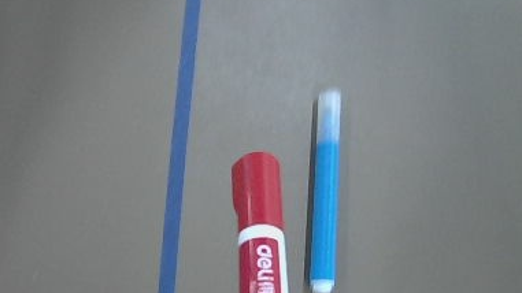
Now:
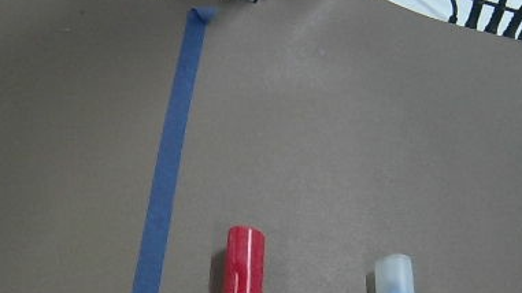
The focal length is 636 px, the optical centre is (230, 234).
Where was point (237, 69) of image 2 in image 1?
out of view
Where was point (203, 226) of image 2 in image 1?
[214, 69]
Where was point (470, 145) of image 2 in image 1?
[393, 5]
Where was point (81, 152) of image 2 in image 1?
[135, 15]
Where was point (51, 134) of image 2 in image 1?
[114, 2]
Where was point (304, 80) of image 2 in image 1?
out of view
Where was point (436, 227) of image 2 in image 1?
[360, 68]
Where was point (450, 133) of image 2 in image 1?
out of view
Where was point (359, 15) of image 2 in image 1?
out of view
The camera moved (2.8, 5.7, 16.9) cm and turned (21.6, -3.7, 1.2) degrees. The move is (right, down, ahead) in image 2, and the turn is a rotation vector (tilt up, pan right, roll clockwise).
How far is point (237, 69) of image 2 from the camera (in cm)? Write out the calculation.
Match in image 1: out of view, so can't triangulate
Depth by eye ≈ 31.8 cm
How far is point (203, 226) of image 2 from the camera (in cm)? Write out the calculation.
Match in image 1: (214, 69)
Lens distortion: small
Corrected for the turn = (214, 69) rotated by (-21.6, 3.7, -1.2) degrees = (255, 313)
Disparity in y = 313 − 226 = 87 px
Pixels from centre = 313 − 234 = 79 px
Depth = (focal length × move down − pixels from centre × move ahead) / disparity = (636 × 5.7 − 79 × 16.9) / 87 = (3625.2 − 1335.1) / 87 = 2290.1 / 87 = 26.3 cm
